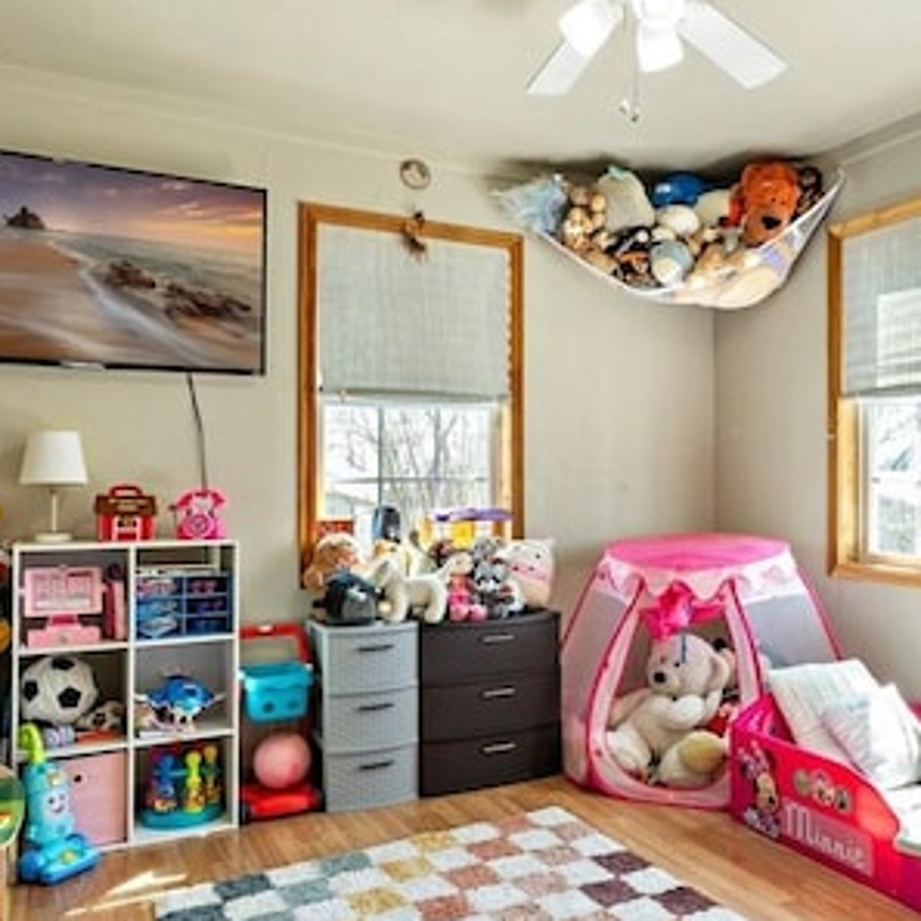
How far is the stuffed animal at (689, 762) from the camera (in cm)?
349.2
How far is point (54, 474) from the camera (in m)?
3.00
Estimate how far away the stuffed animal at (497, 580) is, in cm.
371.3
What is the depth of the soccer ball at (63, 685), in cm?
302.0
